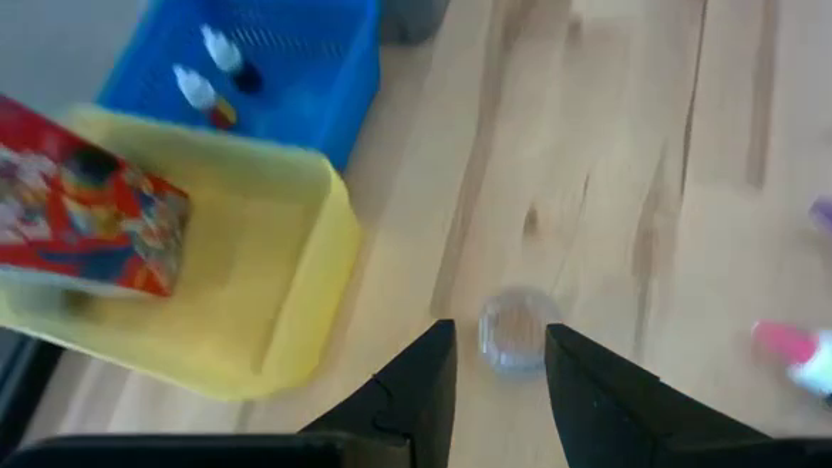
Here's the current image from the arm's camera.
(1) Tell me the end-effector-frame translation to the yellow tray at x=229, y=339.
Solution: left 152mm, down 86mm and forward 151mm
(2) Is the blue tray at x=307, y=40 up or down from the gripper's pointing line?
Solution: up
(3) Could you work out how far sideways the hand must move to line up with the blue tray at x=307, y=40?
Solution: left 116mm
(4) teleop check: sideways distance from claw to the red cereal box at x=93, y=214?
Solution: left 203mm
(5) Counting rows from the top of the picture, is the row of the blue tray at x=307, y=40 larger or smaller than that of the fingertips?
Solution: smaller
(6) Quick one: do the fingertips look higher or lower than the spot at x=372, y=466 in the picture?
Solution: higher
